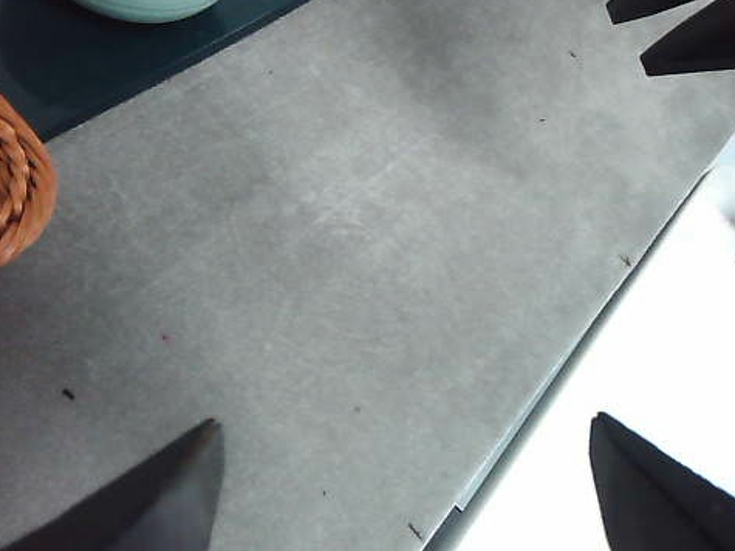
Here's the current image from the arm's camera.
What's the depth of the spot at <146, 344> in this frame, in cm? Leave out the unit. 30.9
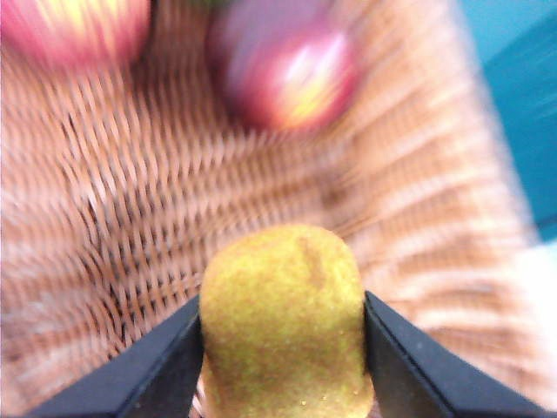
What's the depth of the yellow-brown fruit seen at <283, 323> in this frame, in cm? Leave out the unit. 10.7
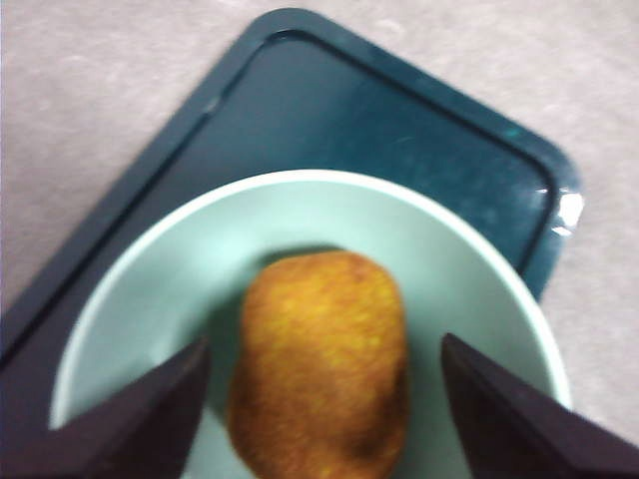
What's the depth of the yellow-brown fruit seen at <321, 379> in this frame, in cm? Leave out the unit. 11.9
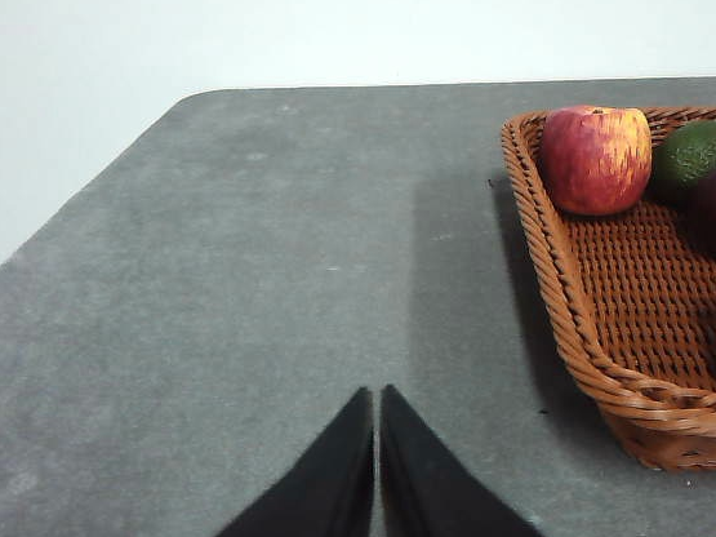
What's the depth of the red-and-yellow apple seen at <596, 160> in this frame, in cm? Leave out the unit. 35.2
